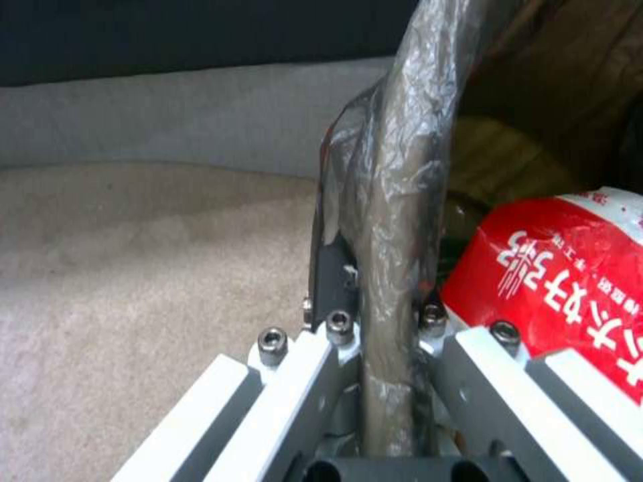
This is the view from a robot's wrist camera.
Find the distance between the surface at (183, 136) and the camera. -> Approx. 532 millimetres.
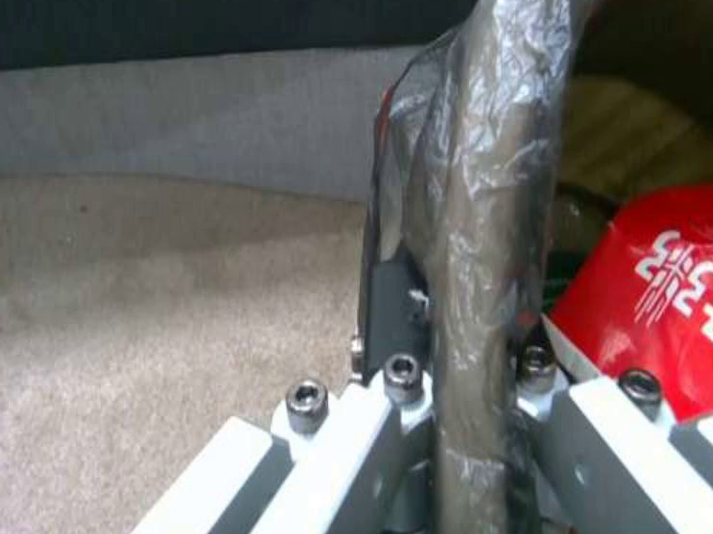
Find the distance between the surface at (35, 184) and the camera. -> Approx. 583 millimetres.
